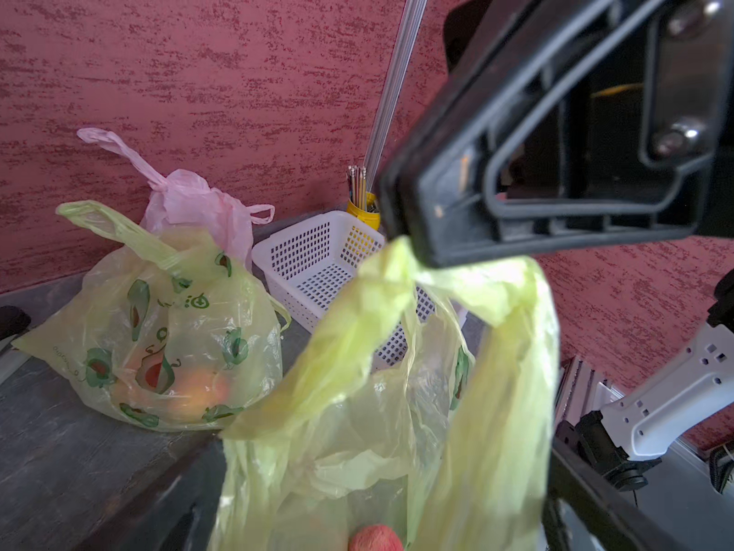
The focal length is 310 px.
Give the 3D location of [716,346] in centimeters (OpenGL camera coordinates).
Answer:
(35.7, -6.8, -30.4)

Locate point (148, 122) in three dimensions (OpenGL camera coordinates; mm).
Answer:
(-334, 220, -483)

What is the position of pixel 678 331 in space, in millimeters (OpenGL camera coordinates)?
(619, -104, -594)

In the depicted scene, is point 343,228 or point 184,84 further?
point 343,228

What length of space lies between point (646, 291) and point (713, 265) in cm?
10.3

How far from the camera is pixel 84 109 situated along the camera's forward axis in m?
0.424

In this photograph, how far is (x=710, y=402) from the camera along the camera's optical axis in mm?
311

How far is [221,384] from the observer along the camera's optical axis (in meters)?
0.372

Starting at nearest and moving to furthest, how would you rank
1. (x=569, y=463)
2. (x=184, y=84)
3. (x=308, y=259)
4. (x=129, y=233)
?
(x=569, y=463) < (x=129, y=233) < (x=184, y=84) < (x=308, y=259)

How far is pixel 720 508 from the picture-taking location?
545mm

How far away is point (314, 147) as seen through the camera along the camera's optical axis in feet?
2.485

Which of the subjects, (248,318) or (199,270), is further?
(248,318)

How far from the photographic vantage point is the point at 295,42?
1.882ft

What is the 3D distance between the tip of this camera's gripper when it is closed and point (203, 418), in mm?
356

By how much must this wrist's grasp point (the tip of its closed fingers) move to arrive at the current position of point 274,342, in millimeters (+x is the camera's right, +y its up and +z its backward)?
(-127, -34, -323)

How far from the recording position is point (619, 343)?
2.187ft

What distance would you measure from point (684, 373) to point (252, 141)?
2.423ft

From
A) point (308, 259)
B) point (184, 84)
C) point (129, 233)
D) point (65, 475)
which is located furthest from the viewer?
point (308, 259)

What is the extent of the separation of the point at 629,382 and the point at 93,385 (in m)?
0.953

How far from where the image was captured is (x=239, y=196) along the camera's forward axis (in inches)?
26.82

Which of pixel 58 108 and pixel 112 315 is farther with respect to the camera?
pixel 58 108

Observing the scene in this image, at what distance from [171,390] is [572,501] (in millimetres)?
397

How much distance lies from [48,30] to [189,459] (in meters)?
0.521

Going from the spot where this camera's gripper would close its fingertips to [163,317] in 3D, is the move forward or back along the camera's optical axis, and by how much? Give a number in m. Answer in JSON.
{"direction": "forward", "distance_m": 0.266}

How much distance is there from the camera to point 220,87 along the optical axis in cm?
52.7

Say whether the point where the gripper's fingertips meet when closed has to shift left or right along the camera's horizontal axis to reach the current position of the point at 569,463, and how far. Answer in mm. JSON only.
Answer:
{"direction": "right", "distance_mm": 48}

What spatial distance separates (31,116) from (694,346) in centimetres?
81.4
